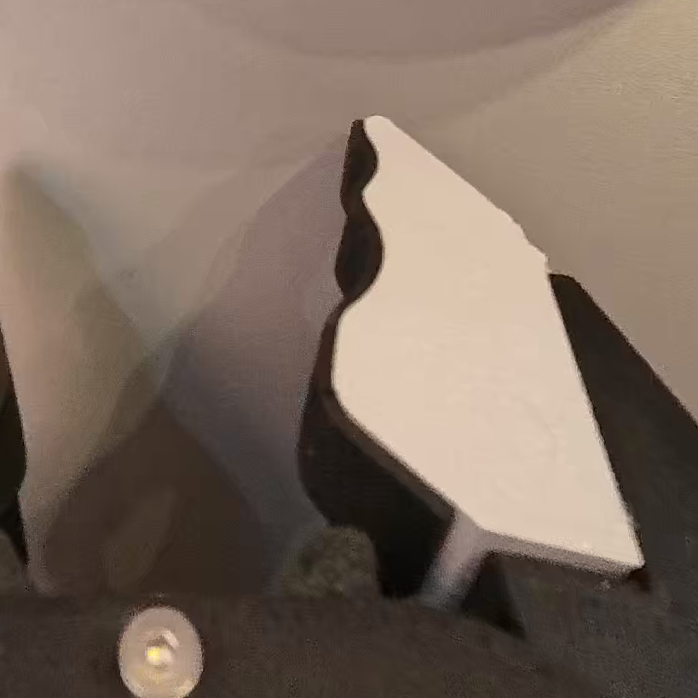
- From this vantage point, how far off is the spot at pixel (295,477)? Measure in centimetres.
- 14.4 cm.
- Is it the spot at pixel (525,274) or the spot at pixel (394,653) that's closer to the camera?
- The spot at pixel (394,653).
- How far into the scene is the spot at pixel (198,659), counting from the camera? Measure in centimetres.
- 5.5 cm.
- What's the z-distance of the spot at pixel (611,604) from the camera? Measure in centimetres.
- 7.0 cm.
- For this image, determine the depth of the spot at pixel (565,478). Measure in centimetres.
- 7.7 cm.
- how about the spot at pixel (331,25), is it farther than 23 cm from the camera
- No.
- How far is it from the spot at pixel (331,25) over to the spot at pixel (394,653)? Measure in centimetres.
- 12.2 cm.
